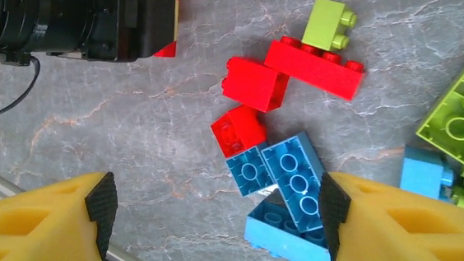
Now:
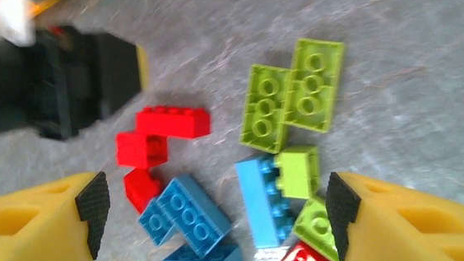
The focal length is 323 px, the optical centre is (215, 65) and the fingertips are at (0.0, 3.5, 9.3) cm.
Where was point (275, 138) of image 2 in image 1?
out of view
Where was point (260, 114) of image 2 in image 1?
out of view
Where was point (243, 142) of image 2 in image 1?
[421, 135]
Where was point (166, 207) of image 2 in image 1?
[270, 162]
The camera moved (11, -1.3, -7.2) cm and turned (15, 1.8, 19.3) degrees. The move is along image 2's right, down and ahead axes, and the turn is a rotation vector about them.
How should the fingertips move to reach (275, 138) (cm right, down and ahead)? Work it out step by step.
Match in image 1: out of view, so can't triangulate
Estimated depth ≈ 25.2 cm
Right of the camera = (x - centre x) · depth / focal length = (275 - 215) · 25.2 / 323 = 4.7 cm
Down from the camera = (y - centre y) · depth / focal length = (138 - 65) · 25.2 / 323 = 5.7 cm
From the fingertips = (right, down, depth) - fingertips = (4.7, 5.7, 25.2) - (0.0, 3.5, 9.3) = (4.7, 2.2, 15.9) cm
Would closing now pinch that exact spot? no
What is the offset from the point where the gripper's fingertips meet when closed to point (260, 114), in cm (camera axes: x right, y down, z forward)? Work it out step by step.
Match in image 1: out of view, so can't triangulate
Estimated depth ≈ 25.1 cm
Right of the camera = (x - centre x) · depth / focal length = (260 - 215) · 25.1 / 323 = 3.5 cm
Down from the camera = (y - centre y) · depth / focal length = (114 - 65) · 25.1 / 323 = 3.8 cm
From the fingertips = (right, down, depth) - fingertips = (3.5, 3.8, 25.1) - (0.0, 3.5, 9.3) = (3.5, 0.3, 15.8) cm
Would closing now pinch that exact spot? no
